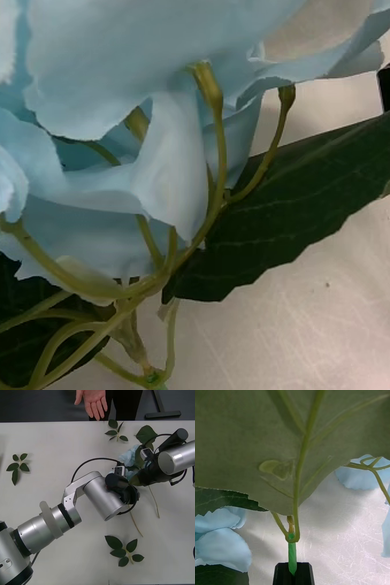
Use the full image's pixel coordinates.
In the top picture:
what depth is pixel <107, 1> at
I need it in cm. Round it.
about 6 cm

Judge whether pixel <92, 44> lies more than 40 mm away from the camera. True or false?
true

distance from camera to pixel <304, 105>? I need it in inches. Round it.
about 6 in

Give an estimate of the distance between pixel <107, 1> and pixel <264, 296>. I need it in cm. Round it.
about 12 cm

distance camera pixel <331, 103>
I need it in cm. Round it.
about 16 cm

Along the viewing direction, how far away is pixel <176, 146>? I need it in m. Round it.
about 0.07 m

